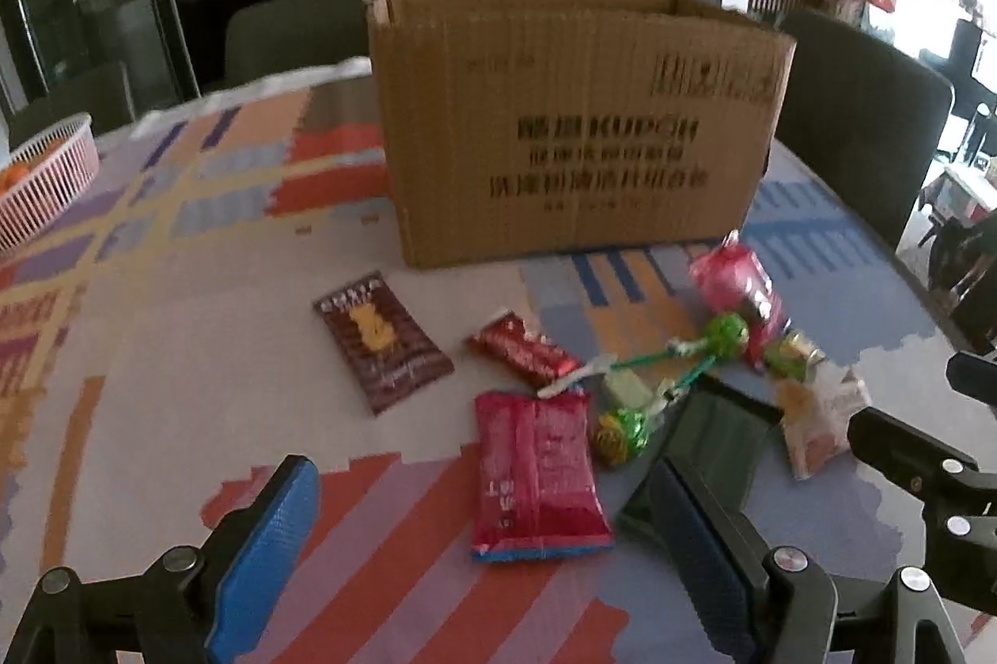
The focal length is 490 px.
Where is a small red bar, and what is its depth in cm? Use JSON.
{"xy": [524, 349], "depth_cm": 23.3}
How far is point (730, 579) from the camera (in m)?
0.07
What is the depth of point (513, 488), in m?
0.19
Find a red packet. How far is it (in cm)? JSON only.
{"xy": [538, 486], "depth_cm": 18.9}
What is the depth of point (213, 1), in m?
2.29
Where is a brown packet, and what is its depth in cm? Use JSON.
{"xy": [384, 341], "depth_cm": 25.1}
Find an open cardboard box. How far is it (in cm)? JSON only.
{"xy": [581, 126], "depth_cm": 23.3}
